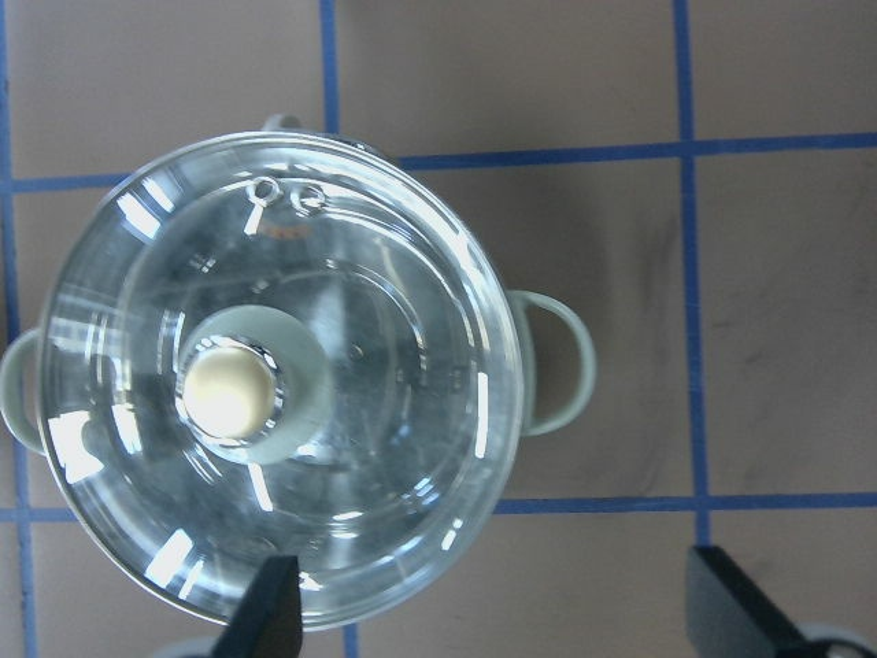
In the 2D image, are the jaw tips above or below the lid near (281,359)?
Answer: Below
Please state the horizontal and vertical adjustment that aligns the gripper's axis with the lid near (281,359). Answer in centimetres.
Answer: Left: 8.4 cm; up: 3.3 cm
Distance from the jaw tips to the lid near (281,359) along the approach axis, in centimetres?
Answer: 12.8 cm
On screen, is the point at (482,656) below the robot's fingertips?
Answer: Yes
